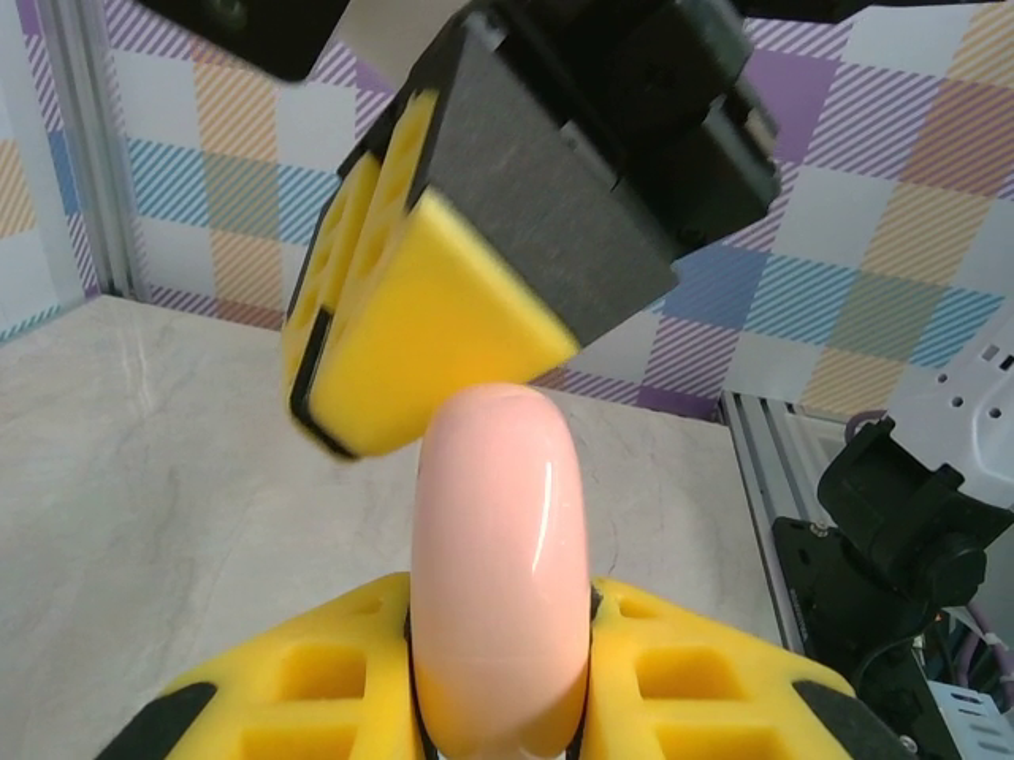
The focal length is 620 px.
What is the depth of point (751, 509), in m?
0.53
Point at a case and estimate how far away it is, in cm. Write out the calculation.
Position in the image: (501, 524)
Edges: (411, 572), (588, 572)
Span in pixels = 588 - 411 = 177 px
True span ≈ 1.9 cm
Distance = focal length × true span / span in pixels = 620 × 1.9 / 177 = 6.7 cm
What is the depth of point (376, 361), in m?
0.09
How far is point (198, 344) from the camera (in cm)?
64.0
